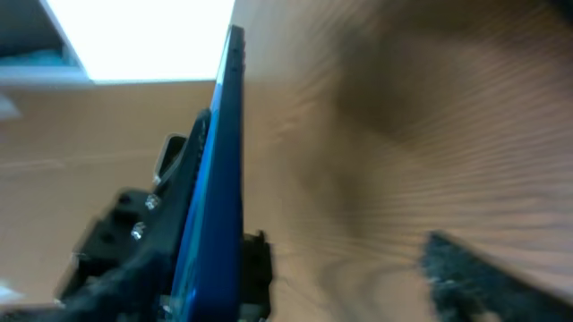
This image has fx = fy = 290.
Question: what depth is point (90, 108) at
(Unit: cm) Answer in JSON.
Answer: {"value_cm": 76.4}

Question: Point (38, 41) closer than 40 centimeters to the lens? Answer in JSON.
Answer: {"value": false}

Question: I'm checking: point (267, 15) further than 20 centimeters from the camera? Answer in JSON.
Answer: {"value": true}

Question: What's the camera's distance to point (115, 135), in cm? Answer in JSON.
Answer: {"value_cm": 76.1}

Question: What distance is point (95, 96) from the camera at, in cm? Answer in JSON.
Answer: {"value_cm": 77.7}

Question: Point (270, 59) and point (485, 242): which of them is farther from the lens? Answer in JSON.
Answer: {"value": "point (270, 59)"}

